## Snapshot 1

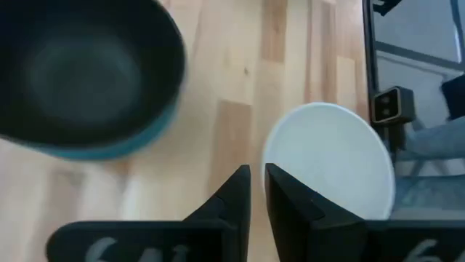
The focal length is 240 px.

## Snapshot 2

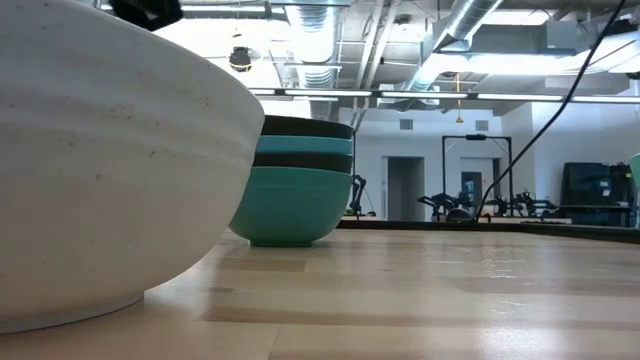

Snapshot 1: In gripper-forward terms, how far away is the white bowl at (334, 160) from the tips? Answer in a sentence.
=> Along the tool axis, the white bowl at (334, 160) sits beyond the tool tip by 17.7 cm.
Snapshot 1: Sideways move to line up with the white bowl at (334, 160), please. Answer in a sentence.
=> I need to move sideways to line up with the white bowl at (334, 160), and the move is 11.8 cm to the right.
